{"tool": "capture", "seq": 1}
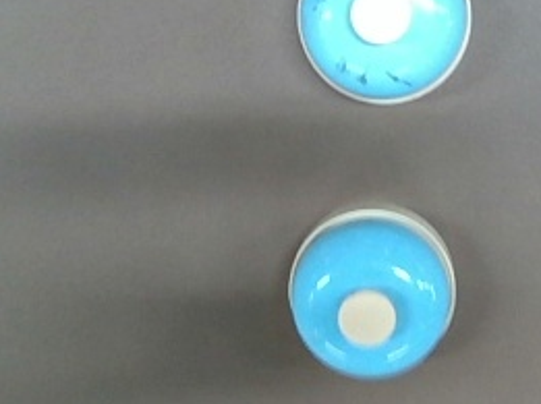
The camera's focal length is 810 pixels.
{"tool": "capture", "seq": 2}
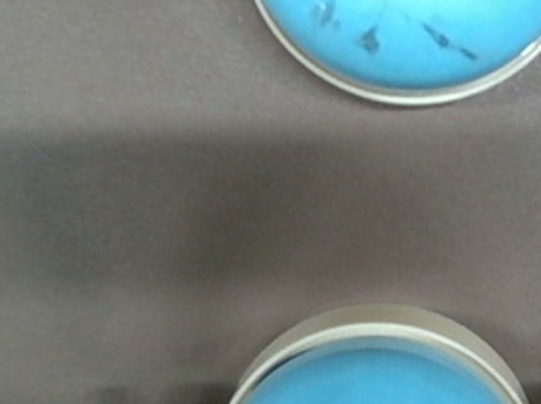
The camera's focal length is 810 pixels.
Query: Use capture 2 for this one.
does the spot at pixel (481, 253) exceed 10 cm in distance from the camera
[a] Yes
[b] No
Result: [a]
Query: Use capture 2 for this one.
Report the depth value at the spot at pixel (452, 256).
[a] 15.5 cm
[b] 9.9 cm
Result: [a]
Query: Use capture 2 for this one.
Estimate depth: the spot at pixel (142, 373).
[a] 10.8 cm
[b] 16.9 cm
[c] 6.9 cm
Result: [b]
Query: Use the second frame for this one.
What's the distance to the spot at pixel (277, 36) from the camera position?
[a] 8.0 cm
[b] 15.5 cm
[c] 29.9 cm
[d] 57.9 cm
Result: [b]
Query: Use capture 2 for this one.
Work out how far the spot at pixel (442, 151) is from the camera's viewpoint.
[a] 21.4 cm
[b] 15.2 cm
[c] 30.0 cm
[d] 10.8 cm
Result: [b]
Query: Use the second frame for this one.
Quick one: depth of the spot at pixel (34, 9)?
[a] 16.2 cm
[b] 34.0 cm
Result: [a]
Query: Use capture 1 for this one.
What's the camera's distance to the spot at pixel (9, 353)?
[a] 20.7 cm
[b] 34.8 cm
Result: [b]
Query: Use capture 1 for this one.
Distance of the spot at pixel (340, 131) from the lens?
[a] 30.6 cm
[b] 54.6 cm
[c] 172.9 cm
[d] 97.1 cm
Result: [a]
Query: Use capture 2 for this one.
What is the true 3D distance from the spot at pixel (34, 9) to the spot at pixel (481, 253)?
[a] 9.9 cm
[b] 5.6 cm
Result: [a]
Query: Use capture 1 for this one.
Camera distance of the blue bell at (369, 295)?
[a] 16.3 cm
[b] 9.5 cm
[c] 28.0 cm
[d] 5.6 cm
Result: [c]
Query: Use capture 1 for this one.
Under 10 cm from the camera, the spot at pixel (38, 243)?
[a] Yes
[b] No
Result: [b]
